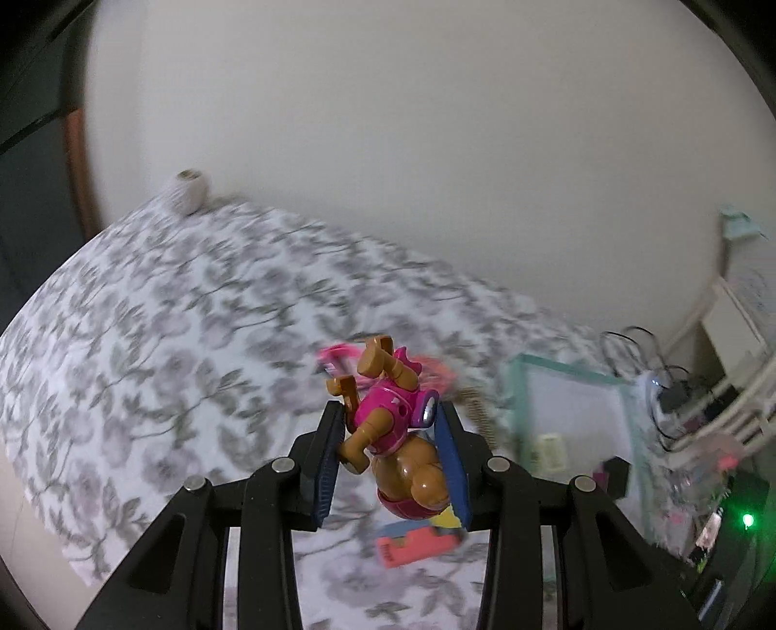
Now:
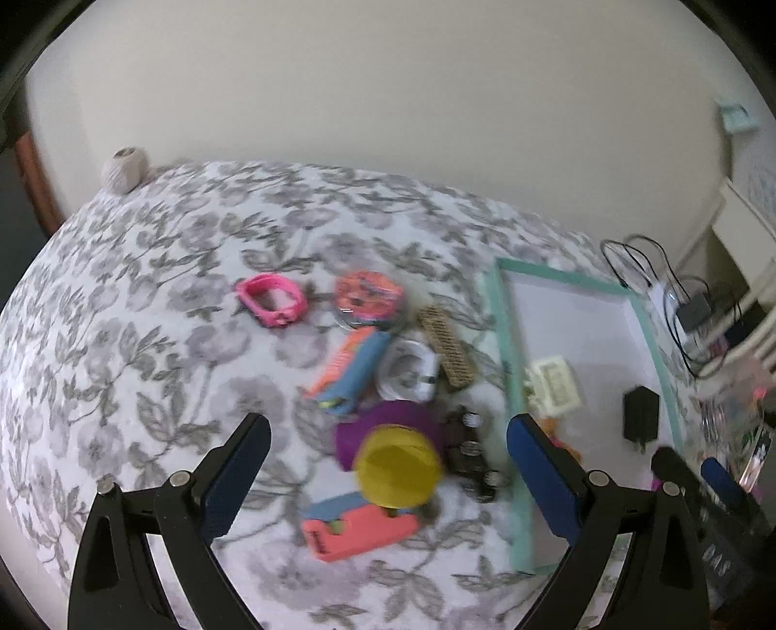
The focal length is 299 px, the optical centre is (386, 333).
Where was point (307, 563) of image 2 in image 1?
[369, 571]
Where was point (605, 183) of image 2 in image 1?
[613, 283]
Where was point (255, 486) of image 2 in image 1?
[333, 511]
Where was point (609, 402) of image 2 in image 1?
[592, 468]
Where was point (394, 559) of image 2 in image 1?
[432, 568]
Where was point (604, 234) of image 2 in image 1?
[605, 325]
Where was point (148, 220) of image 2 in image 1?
[215, 256]
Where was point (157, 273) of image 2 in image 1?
[232, 316]
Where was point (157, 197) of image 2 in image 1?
[221, 233]
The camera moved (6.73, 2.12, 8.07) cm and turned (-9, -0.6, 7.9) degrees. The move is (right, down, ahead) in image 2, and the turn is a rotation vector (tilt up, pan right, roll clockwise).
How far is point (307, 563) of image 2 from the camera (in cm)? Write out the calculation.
In image 1: (369, 571)
Lens distortion: too large to triangulate
Depth ≈ 15.1 cm
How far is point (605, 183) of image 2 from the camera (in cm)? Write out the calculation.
In image 1: (613, 283)
Lens distortion: too large to triangulate
Depth ≈ 36.3 cm
